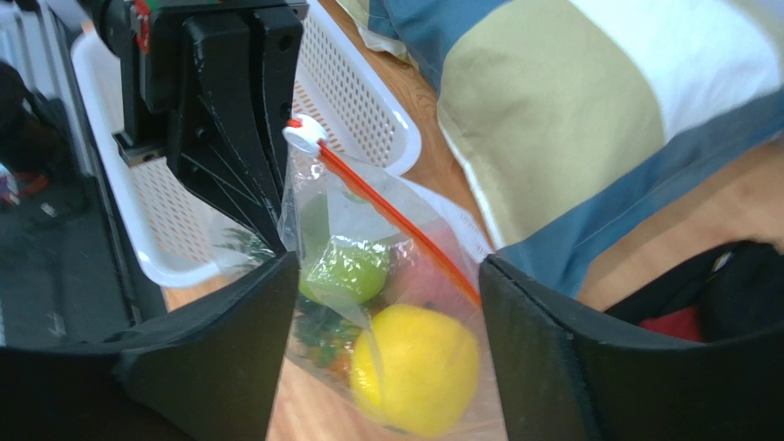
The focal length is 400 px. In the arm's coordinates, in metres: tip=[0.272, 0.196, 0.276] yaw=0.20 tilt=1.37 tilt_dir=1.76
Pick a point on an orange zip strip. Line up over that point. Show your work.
Orange zip strip: pixel (339, 167)
Going straight down, the gripper lands at: (381, 363)
Error right in the image ~ -0.019 m
Error up in the image ~ 0.041 m
Image right, in the arm's axes = (cos(yaw), sin(yaw)) = (cos(0.20), sin(0.20)) = (0.980, 0.199)
Image up, in the arm's axes = (-sin(yaw), cos(yaw)) = (-0.199, 0.980)
Move = error right * image right + error up * image up = -0.019 * (0.980, 0.199) + 0.041 * (-0.199, 0.980) = (-0.027, 0.036) m
Goal = tip + move = (0.272, 0.196) + (-0.027, 0.036) = (0.245, 0.232) m
Length of the move = sqrt((-0.027)**2 + 0.036**2) = 0.045 m
Already lined up (within 0.02 m)? 0.045 >= 0.02, so no
